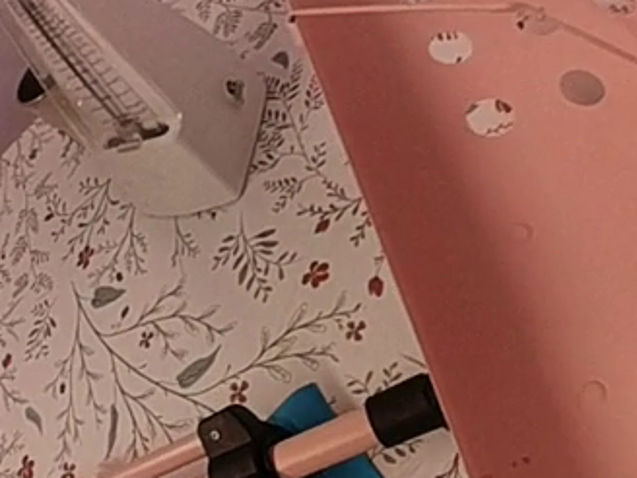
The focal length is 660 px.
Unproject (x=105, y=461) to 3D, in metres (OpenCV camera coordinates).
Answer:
(-0.135, 0.136, 0.384)

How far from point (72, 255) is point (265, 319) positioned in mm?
202

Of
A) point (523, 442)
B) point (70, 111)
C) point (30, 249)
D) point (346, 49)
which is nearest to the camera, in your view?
point (523, 442)

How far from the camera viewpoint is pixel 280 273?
1.275ft

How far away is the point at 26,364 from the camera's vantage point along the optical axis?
46.4cm

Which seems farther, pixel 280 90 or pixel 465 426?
pixel 280 90

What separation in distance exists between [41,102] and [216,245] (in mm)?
190

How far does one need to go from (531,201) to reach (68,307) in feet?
1.167

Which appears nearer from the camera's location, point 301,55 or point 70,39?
point 70,39

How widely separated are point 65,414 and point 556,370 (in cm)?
33.7

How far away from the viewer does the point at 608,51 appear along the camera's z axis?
0.265 metres

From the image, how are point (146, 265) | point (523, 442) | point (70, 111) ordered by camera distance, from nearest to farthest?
point (523, 442), point (70, 111), point (146, 265)

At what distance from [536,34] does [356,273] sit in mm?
161

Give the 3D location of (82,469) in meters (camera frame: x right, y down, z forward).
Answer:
(-0.154, 0.145, 0.390)

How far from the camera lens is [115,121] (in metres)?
0.403

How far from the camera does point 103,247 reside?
480 mm

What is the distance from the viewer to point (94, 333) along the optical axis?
0.441 meters

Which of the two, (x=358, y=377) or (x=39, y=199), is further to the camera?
(x=39, y=199)

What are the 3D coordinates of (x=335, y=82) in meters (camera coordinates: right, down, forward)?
(0.007, -0.068, 0.283)

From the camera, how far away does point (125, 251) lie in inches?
18.30

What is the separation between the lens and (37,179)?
0.575 meters

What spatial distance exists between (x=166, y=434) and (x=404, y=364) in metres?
0.152

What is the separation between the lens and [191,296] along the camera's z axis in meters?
0.413
